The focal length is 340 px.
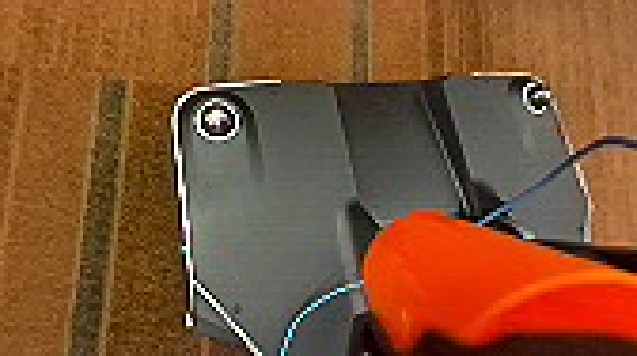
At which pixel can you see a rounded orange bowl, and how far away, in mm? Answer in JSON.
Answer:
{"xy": [494, 274], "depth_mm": 102}

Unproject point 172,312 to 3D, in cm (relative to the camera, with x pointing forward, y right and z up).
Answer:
(65.6, -27.8, -25.7)

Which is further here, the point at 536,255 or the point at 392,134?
the point at 392,134

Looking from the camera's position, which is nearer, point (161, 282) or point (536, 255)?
point (536, 255)

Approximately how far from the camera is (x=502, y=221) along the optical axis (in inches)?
19.03

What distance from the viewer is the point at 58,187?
62.7 cm

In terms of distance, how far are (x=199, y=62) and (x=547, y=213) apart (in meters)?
0.71

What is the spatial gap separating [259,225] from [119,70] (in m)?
0.49

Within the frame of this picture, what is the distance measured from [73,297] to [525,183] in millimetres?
802

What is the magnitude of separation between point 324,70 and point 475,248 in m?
0.75

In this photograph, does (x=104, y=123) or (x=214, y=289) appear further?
(x=104, y=123)

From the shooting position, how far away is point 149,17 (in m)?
0.71

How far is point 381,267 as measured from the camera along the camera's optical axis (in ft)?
0.48

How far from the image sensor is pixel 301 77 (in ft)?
2.59

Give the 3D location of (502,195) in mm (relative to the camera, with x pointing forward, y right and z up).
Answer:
(542, 290, -27)

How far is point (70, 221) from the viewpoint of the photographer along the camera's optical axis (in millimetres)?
626

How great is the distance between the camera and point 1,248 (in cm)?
59.4

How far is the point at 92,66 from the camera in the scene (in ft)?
2.19
